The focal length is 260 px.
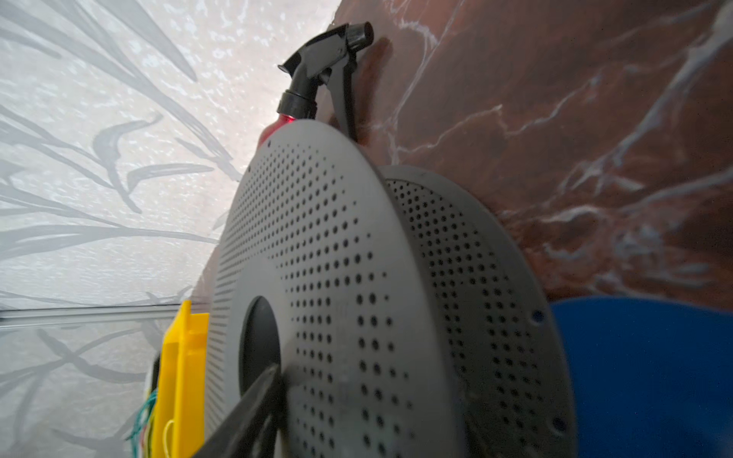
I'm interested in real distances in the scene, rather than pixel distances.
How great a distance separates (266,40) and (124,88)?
0.168m

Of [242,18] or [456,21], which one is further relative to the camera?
[242,18]

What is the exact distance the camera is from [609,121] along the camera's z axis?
0.083m

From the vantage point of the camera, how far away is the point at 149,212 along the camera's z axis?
455 mm

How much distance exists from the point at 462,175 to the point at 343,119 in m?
0.100

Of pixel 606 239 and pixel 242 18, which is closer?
pixel 606 239

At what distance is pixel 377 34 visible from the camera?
0.598 ft

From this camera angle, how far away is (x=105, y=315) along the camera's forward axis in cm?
69.4

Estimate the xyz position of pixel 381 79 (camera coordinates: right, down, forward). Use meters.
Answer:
(0.017, -0.095, 0.173)

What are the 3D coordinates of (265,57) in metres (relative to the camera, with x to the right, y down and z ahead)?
(-0.104, -0.185, 0.293)

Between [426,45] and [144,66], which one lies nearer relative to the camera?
[426,45]

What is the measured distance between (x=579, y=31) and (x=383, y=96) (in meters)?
0.101

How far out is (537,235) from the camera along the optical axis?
9.4 centimetres

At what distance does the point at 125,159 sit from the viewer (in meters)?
0.359

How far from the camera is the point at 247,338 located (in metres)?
0.132

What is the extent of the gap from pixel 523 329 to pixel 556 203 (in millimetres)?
43

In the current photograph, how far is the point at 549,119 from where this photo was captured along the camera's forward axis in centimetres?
9.6

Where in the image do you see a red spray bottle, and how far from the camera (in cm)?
(317,67), 19.4 cm
